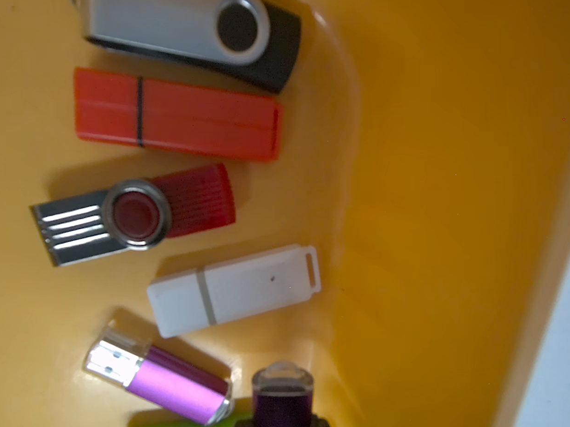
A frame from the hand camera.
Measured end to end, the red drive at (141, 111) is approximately 55 millimetres.
